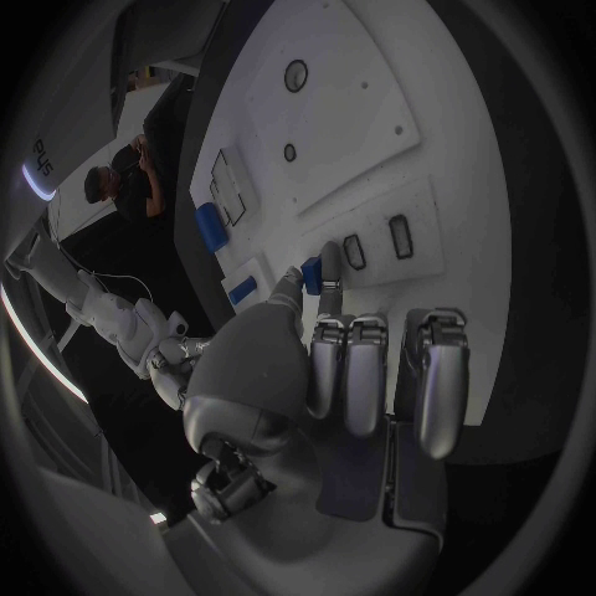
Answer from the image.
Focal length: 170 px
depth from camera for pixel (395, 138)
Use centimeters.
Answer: 6.6 cm
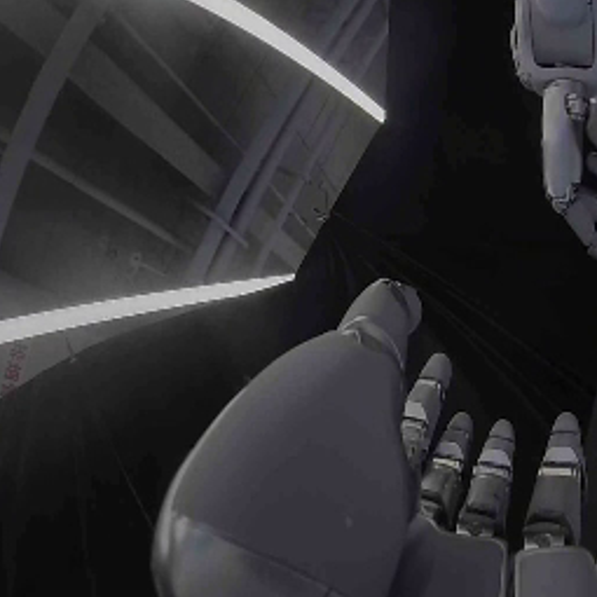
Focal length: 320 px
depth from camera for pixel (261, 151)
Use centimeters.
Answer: 259.0 cm
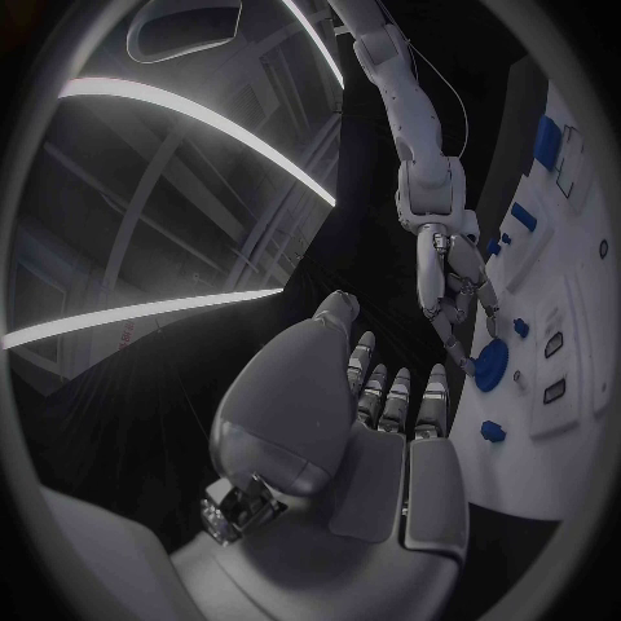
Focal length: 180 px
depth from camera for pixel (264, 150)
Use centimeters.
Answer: 134.2 cm
